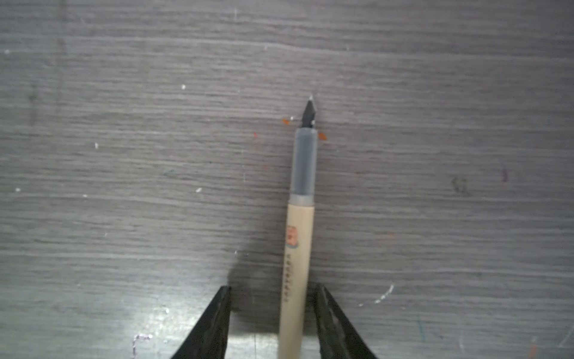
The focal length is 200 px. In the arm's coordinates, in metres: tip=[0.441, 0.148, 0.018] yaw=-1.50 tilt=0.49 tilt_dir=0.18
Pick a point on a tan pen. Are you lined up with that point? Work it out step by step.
Tan pen: at (301, 195)
Spot straight below the gripper: (273, 292)
Error right in the picture ≈ 0.012 m
Error up in the picture ≈ 0.045 m
Picture right, in the arm's axes = (cos(yaw), sin(yaw)) = (cos(-1.50), sin(-1.50)) = (0.071, -0.997)
Picture up, in the arm's axes = (-sin(yaw), cos(yaw)) = (0.997, 0.071)
Move = error right × picture right + error up × picture up = 0.012 × (0.071, -0.997) + 0.045 × (0.997, 0.071) = (0.046, -0.009) m
New position = tip + move = (0.441, 0.148) + (0.046, -0.009) = (0.487, 0.139) m
Distance to move = √(0.046² + (-0.009)²) = 0.047 m
Lined up (within 0.02 m)? 0.047 ≥ 0.02, so no
